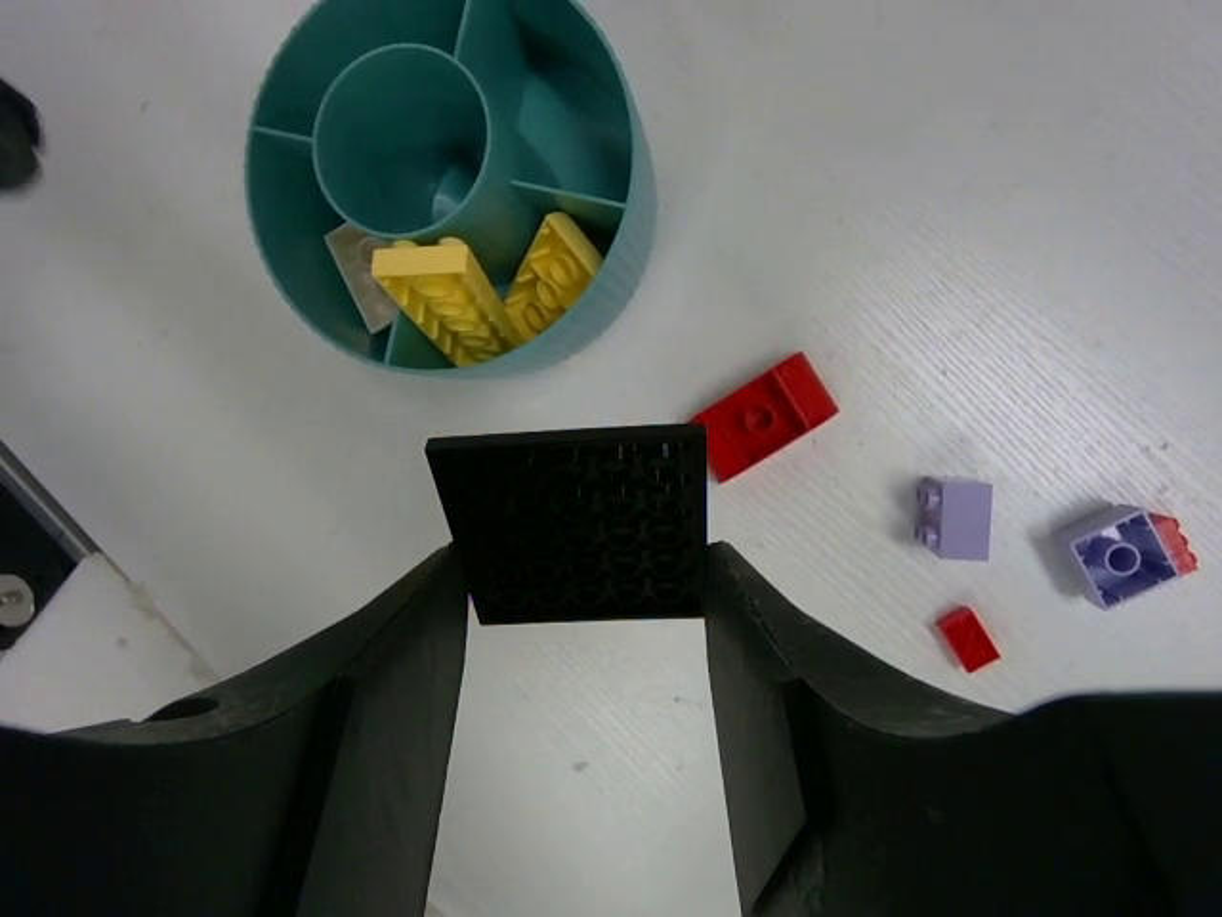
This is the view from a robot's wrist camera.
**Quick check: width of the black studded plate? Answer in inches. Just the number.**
1.9

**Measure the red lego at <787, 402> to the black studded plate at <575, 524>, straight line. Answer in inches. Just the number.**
8.0

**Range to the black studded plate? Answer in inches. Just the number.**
5.4

